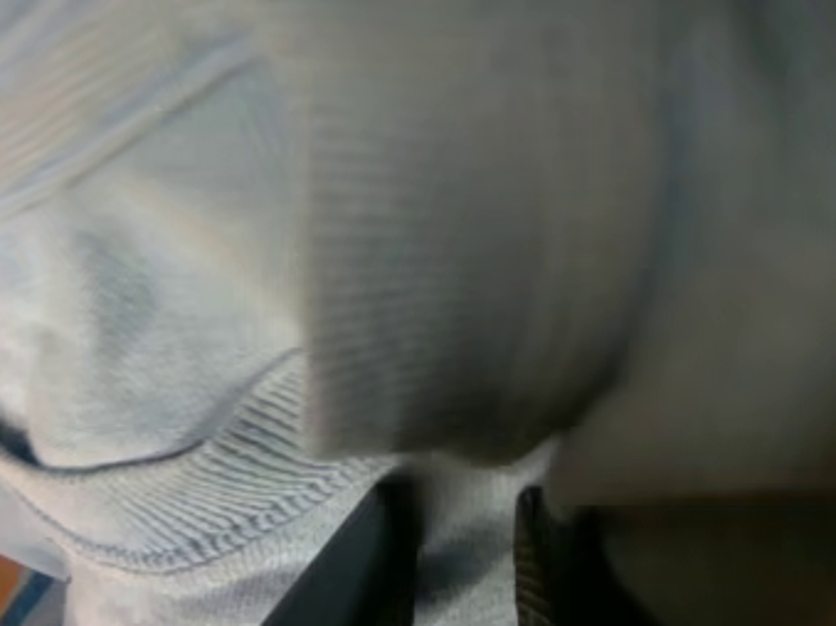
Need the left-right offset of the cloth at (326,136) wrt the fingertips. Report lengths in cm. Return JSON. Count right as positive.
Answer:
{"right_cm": -1.3}
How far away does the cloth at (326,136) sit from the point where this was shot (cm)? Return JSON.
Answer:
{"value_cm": 7.9}
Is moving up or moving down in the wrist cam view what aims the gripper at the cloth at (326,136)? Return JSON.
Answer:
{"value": "up"}
